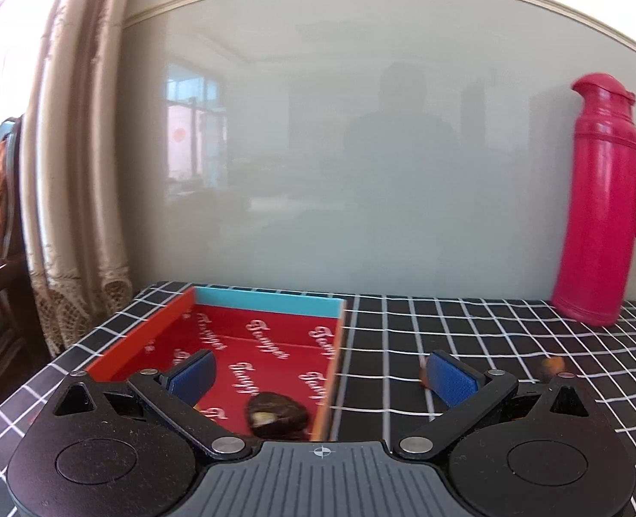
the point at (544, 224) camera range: 0.43 meters.
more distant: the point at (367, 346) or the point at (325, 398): The point at (367, 346).
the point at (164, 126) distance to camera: 0.50 meters.
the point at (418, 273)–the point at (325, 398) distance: 0.36 meters.
